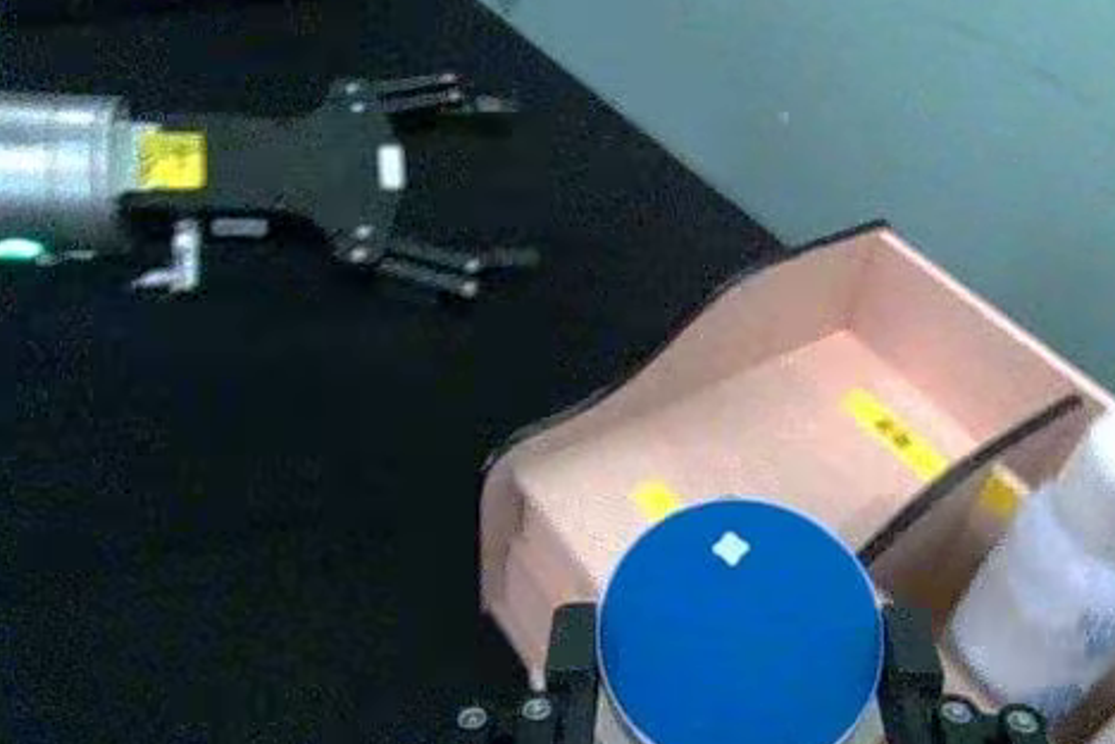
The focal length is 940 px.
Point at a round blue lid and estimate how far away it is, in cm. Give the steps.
Location: (727, 687)
Edge pixels: (599, 639), (880, 639)
Apparent span = 880 - 599 = 281 px
Physical span ≈ 4.6 cm
Depth = focal length * physical span / apparent span = 940 * 4.6 / 281 = 15.4 cm
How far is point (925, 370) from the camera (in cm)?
39.6
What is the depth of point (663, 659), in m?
0.152
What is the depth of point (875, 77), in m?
0.525
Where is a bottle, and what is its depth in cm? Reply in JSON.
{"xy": [1080, 568], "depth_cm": 24.1}
